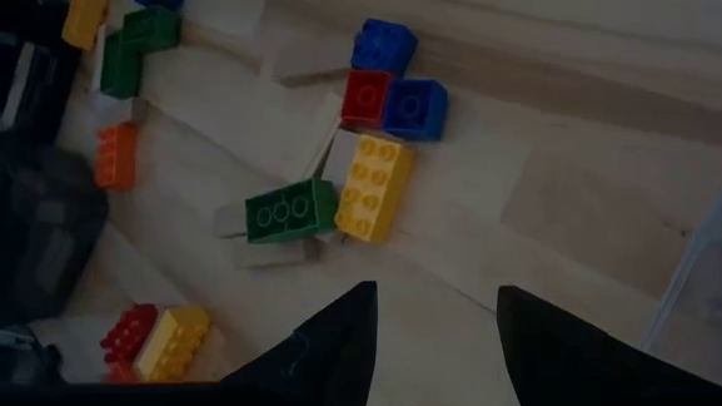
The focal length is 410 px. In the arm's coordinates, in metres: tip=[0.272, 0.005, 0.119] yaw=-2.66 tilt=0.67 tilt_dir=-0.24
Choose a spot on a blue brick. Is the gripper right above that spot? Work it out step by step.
Blue brick: at (416, 109)
Where the gripper would land: (545, 275)
Gap right in the image ~ -0.068 m
Gap up in the image ~ 0.098 m
Image right, in the arm's axes = (cos(yaw), sin(yaw)) = (cos(-2.66), sin(-2.66)) = (-0.886, -0.463)
Image up, in the arm's axes = (-sin(yaw), cos(yaw)) = (0.463, -0.886)
Move = gap right * image right + gap up * image up = -0.068 * (-0.886, -0.463) + 0.098 * (0.463, -0.886) = (0.106, -0.055) m
Target = tip + move = (0.272, 0.005) + (0.106, -0.055) = (0.378, -0.050) m
Length of the move = sqrt(0.106**2 + (-0.055)**2) = 0.119 m
Lined up (within 0.02 m)? 0.119 >= 0.02, so no
